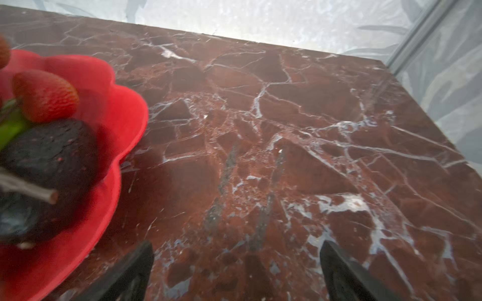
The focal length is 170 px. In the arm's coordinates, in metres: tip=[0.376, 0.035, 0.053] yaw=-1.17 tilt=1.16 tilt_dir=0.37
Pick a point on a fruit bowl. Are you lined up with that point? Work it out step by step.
Fruit bowl: pixel (113, 108)
Going straight down, the gripper lands at: (228, 262)
Offset right in the image ≈ -0.115 m
Offset up in the image ≈ 0.113 m
Image right, in the arm's axes = (cos(yaw), sin(yaw)) = (cos(-1.17), sin(-1.17)) = (0.390, -0.921)
Image up, in the arm's axes = (-sin(yaw), cos(yaw)) = (0.921, 0.390)
Move = offset right × image right + offset up × image up = -0.115 × (0.390, -0.921) + 0.113 × (0.921, 0.390) = (0.059, 0.150) m
Goal = tip + move = (0.376, 0.035) + (0.059, 0.150) = (0.435, 0.185) m
Distance to move = √(0.059² + 0.150²) = 0.161 m
Lined up (within 0.02 m)? 0.161 ≥ 0.02, so no
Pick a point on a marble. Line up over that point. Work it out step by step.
Marble: pixel (290, 151)
Going straight down, the gripper lands at: (228, 262)
Offset right in the image ≈ 0.071 m
Offset up in the image ≈ 0.106 m
Image right, in the arm's axes = (cos(yaw), sin(yaw)) = (cos(-1.17), sin(-1.17)) = (0.390, -0.921)
Image up, in the arm's axes = (-sin(yaw), cos(yaw)) = (0.921, 0.390)
Move = offset right × image right + offset up × image up = 0.071 × (0.390, -0.921) + 0.106 × (0.921, 0.390) = (0.125, -0.024) m
Goal = tip + move = (0.376, 0.035) + (0.125, -0.024) = (0.501, 0.011) m
Distance to move = √(0.125² + (-0.024)²) = 0.127 m
Lined up to begin with (within 0.02 m)? 0.127 ≥ 0.02, so no
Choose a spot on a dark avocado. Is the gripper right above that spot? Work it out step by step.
Dark avocado: pixel (51, 156)
Going straight down, the gripper lands at: (228, 262)
Offset right in the image ≈ -0.126 m
Offset up in the image ≈ 0.052 m
Image right, in the arm's axes = (cos(yaw), sin(yaw)) = (cos(-1.17), sin(-1.17)) = (0.390, -0.921)
Image up, in the arm's axes = (-sin(yaw), cos(yaw)) = (0.921, 0.390)
Move = offset right × image right + offset up × image up = -0.126 × (0.390, -0.921) + 0.052 × (0.921, 0.390) = (-0.001, 0.136) m
Goal = tip + move = (0.376, 0.035) + (-0.001, 0.136) = (0.375, 0.171) m
Distance to move = √((-0.001)² + 0.136²) = 0.136 m
Lined up (within 0.02 m)? 0.136 ≥ 0.02, so no
